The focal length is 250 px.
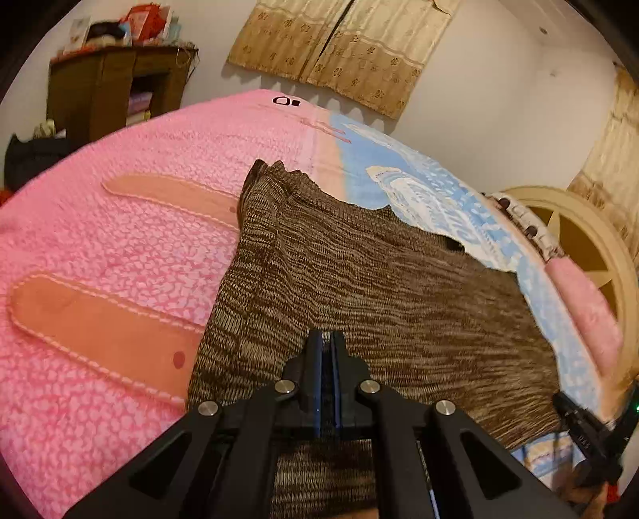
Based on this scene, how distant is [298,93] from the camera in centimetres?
158.7

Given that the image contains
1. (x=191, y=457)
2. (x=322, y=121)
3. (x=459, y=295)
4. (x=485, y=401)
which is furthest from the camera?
(x=322, y=121)

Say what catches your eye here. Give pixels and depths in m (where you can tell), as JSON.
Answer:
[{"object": "brown marled knit garment", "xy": [360, 288], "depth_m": 0.161}, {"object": "pink blanket", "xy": [100, 248]}]

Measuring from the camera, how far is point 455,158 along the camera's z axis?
189.5cm

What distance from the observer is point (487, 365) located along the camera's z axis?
0.154m

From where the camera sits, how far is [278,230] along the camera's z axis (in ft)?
0.504

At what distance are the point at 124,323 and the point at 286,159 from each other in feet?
0.825

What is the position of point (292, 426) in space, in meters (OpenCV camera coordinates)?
(-0.008, 0.044, 0.062)

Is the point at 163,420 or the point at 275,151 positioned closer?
the point at 163,420

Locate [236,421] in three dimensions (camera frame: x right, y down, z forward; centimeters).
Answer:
(-2.5, 4.4, 6.2)

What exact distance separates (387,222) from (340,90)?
1887 mm

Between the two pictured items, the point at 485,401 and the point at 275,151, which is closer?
the point at 485,401

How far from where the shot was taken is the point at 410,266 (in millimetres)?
207

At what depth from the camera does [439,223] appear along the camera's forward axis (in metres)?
0.364

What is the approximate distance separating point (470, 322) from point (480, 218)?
536mm

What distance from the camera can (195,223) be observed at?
0.144m

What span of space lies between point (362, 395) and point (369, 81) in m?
2.113

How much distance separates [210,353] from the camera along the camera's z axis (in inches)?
3.49
